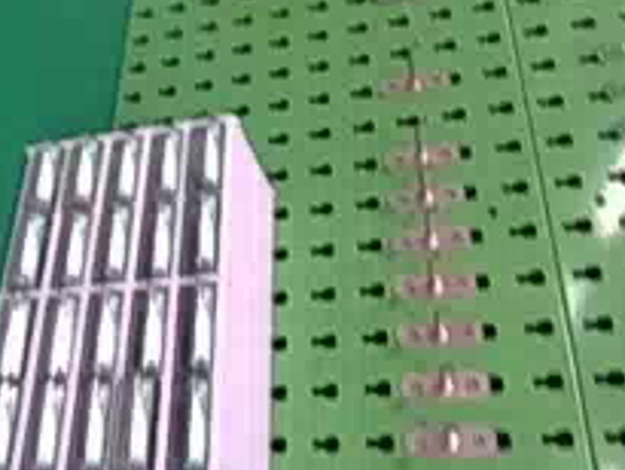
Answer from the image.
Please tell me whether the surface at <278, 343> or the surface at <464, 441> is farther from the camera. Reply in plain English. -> Out of the surface at <278, 343> and the surface at <464, 441>, the one further from the camera is the surface at <278, 343>.
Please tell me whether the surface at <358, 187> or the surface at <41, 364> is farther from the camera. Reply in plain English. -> Out of the surface at <358, 187> and the surface at <41, 364>, the one further from the camera is the surface at <358, 187>.
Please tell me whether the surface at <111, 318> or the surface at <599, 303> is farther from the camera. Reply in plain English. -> Out of the surface at <111, 318> and the surface at <599, 303>, the one further from the camera is the surface at <599, 303>.
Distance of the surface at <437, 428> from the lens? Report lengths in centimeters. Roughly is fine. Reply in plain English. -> The distance between the lens and the surface at <437, 428> is 60 cm.
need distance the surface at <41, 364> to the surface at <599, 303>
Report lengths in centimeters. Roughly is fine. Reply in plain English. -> Going straight from the surface at <41, 364> to the surface at <599, 303> covers 50 cm.
